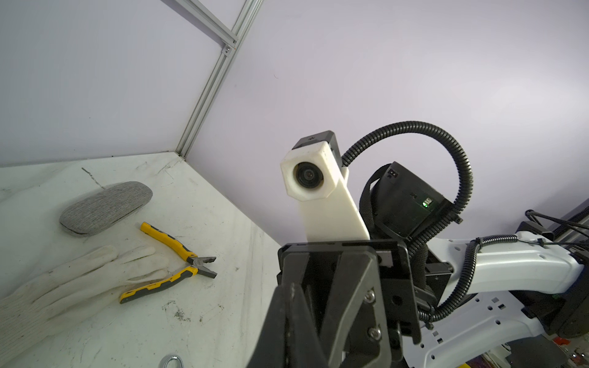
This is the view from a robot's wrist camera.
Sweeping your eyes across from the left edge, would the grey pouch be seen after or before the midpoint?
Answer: Before.
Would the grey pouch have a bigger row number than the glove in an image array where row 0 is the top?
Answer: No.
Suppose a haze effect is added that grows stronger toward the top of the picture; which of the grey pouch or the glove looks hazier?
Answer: The grey pouch.
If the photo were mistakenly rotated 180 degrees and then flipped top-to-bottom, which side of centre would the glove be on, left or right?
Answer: Right.
